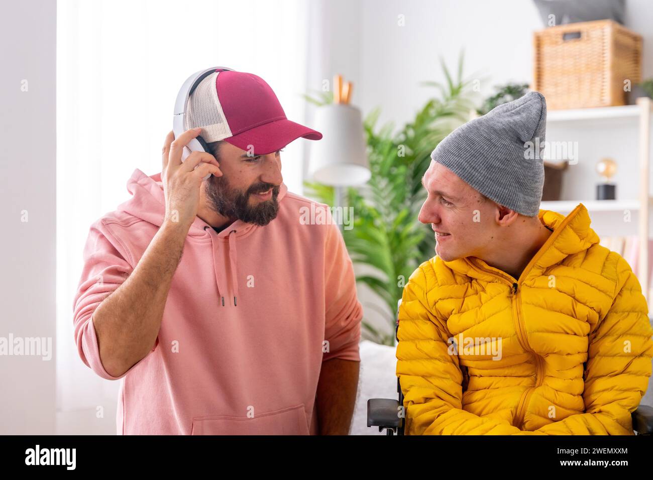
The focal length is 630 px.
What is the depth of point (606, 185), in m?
2.979
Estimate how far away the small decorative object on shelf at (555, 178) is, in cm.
311.7
